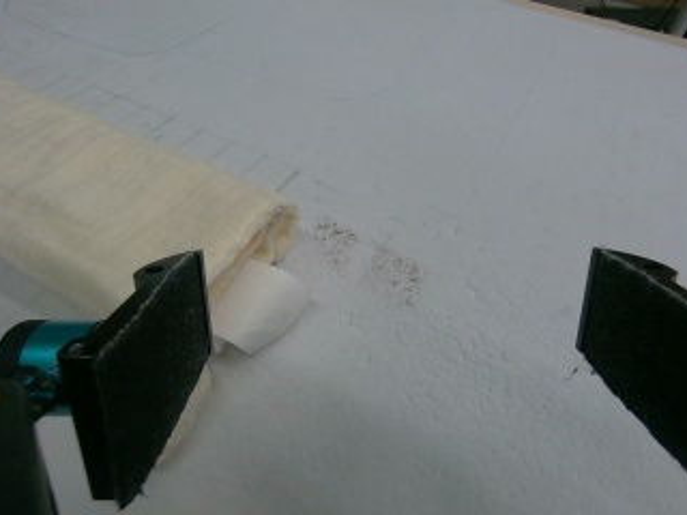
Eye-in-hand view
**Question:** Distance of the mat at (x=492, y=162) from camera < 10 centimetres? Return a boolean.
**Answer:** False

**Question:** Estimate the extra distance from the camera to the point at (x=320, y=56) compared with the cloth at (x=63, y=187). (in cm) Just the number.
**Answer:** 12.7

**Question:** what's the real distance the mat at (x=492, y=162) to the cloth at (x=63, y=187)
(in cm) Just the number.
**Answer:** 18.5

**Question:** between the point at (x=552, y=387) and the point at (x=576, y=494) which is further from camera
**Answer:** point at (x=552, y=387)

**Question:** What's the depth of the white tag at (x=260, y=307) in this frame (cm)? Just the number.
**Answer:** 15.5

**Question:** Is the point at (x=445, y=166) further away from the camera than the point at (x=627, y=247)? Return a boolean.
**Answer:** True

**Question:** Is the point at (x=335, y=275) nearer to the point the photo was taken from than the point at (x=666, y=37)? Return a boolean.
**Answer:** True

